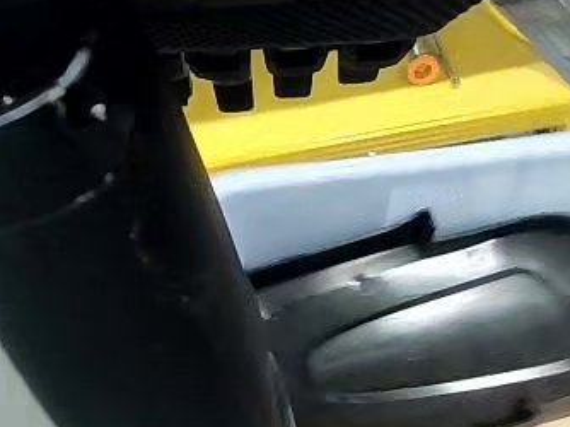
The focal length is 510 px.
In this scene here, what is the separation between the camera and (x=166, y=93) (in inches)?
2.47

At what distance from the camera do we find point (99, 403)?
6.7 cm

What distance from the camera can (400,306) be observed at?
0.312 m

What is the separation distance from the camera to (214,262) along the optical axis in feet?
0.232

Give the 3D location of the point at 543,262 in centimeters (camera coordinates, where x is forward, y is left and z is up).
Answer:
(32.6, -15.5, -2.9)

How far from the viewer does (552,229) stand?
0.339 meters

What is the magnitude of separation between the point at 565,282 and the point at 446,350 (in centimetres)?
8.6

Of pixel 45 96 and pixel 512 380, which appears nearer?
pixel 45 96

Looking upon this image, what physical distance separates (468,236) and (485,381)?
9.6cm

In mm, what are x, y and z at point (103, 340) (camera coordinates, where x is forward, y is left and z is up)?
(63, 23, -16)

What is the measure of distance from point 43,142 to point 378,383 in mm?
265

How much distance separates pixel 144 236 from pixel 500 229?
1.051 feet

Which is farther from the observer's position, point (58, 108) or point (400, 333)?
point (400, 333)

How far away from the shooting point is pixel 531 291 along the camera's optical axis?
314 mm

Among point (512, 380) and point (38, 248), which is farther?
point (512, 380)

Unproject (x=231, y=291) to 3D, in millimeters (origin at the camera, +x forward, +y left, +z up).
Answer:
(74, 8, -11)

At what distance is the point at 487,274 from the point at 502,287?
1.2 centimetres

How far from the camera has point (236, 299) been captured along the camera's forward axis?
7.6cm

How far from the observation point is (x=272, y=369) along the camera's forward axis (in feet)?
0.293

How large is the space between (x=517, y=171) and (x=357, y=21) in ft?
0.967

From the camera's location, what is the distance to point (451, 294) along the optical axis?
1.036 feet
